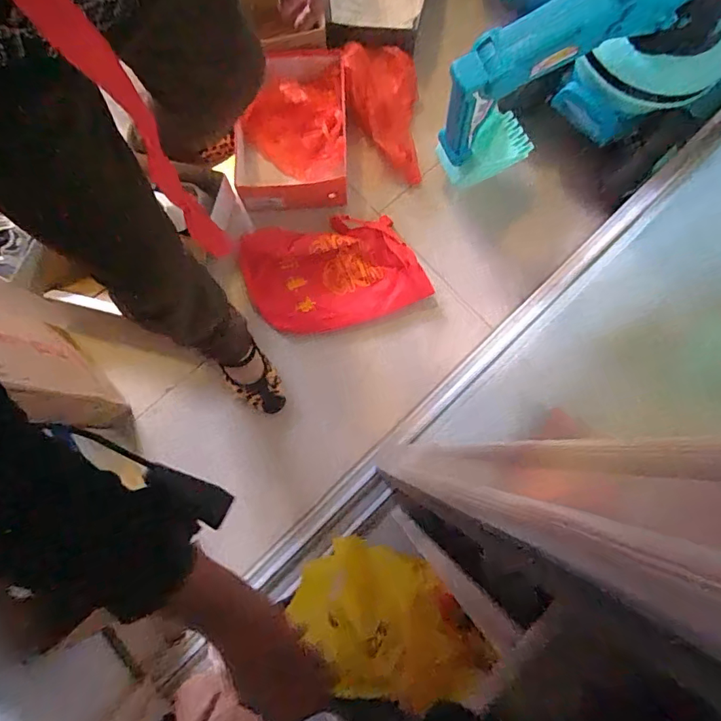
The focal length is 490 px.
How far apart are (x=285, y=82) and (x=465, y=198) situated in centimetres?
44.4

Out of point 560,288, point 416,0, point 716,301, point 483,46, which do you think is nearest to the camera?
point 483,46

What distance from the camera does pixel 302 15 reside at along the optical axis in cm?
55.8

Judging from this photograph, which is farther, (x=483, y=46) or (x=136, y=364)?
(x=136, y=364)

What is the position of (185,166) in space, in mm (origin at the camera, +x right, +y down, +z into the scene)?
(-349, -386, 934)

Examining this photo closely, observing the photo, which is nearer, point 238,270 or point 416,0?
point 238,270

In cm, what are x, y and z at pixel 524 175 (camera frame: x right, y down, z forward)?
(35.3, -40.1, 105.5)

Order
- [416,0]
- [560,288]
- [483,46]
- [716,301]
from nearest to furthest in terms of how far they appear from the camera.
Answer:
[483,46] < [560,288] < [716,301] < [416,0]

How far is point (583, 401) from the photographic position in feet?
3.647

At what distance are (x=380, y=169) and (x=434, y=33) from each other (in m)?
0.432

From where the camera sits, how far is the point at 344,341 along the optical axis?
40.51 inches

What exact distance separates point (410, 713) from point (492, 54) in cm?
81.5

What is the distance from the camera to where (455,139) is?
849 mm

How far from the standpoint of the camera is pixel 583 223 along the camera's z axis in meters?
0.976

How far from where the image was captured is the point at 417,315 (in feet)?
3.356

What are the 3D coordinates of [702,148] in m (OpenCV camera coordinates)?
(0.555, -0.347, 0.807)

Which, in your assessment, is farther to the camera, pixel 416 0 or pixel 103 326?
pixel 416 0

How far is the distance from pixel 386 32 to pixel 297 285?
574 mm

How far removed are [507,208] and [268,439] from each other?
701 millimetres

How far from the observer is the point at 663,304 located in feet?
3.563

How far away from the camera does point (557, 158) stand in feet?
3.370

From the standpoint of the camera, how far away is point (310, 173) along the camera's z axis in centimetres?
100.5

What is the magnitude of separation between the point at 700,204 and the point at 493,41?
2.030ft
